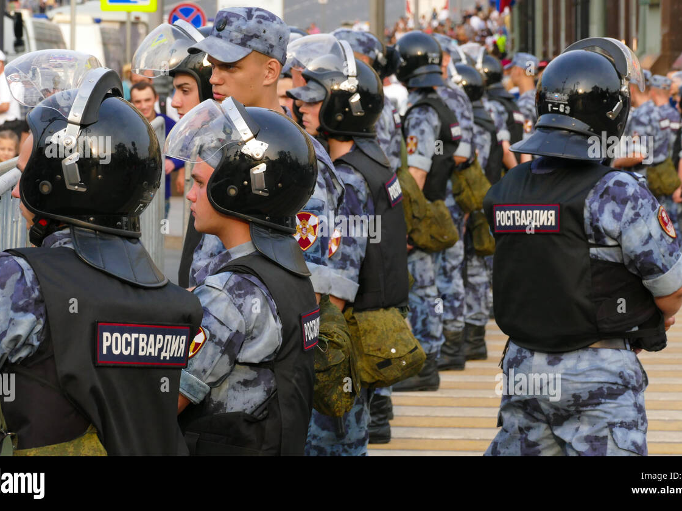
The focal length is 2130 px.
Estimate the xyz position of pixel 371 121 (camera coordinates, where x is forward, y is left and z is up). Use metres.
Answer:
(10.69, -0.15, 0.67)

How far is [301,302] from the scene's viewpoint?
6.54 m

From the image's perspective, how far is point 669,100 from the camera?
26.5 meters

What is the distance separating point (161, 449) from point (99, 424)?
48 cm

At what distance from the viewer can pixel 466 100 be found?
54.6 feet

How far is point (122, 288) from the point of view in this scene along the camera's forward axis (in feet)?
17.5

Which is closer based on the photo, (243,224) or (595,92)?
(243,224)

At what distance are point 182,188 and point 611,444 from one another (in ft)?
39.0

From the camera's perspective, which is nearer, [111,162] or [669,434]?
[111,162]

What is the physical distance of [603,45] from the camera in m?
8.58

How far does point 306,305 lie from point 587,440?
1.63 meters

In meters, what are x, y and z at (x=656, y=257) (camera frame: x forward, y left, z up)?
(7.66, -1.13, -0.01)

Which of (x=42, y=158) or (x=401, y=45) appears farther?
(x=401, y=45)

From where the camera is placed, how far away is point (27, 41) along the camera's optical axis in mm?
42053

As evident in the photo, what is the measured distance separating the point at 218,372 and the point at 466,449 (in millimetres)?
7407

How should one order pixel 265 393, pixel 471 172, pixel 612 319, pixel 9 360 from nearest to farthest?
pixel 9 360, pixel 265 393, pixel 612 319, pixel 471 172

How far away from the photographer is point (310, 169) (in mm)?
6817

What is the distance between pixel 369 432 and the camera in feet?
43.9

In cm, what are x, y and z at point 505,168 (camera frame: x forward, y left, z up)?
(2074, -160, 85)

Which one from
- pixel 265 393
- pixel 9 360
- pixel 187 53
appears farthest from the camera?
pixel 187 53

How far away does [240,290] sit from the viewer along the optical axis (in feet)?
20.4

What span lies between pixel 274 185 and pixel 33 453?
5.53ft

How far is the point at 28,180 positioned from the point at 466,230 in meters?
12.9
